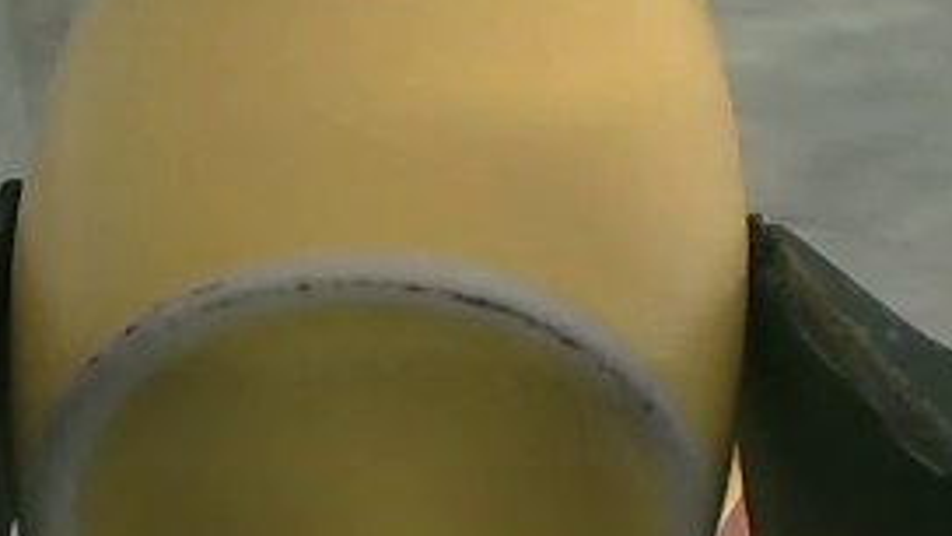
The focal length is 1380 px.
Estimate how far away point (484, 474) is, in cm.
10.7
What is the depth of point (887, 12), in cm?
64.6
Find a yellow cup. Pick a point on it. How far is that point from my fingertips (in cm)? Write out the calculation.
Where the fingertips would meet: at (402, 246), depth: about 14.9 cm
Yellow cup: at (386, 215), depth: about 10.0 cm
Forward = object depth - fingertip depth = 10.0 - 14.9 = -4.9 cm
Right of the fingertips: about 0.1 cm
Down from the fingertips: about -0.8 cm
Straight-line distance = sqrt(forward^2 + right^2 + down^2) = sqrt((-4.9)^2 + 0.1^2 + (-0.8)^2) = 5.0 cm
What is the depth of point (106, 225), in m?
0.107
